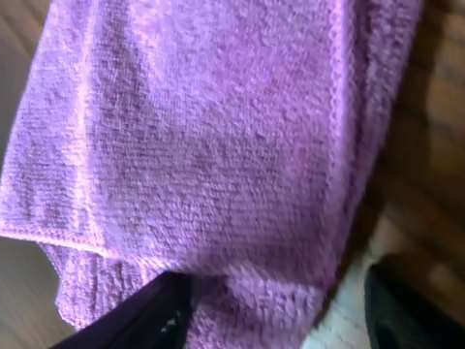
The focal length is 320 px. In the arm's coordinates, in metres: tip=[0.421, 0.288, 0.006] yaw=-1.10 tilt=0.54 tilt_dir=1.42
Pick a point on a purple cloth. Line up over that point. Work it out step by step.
Purple cloth: pixel (202, 121)
Spot straight below the gripper: (275, 288)
Gap right in the picture ≈ -0.017 m
Gap up in the picture ≈ 0.050 m
Picture right, in the arm's axes = (cos(yaw), sin(yaw)) = (cos(-1.10), sin(-1.10)) = (0.454, -0.891)
Picture up, in the arm's axes = (-sin(yaw), cos(yaw)) = (0.891, 0.454)
Move = gap right × picture right + gap up × picture up = -0.017 × (0.454, -0.891) + 0.050 × (0.891, 0.454) = (0.037, 0.038) m
Target = tip + move = (0.421, 0.288) + (0.037, 0.038) = (0.458, 0.326) m
Length of the move = √(0.037² + 0.038²) = 0.053 m
Lined up to begin with (within 0.02 m)? 0.053 ≥ 0.02, so no
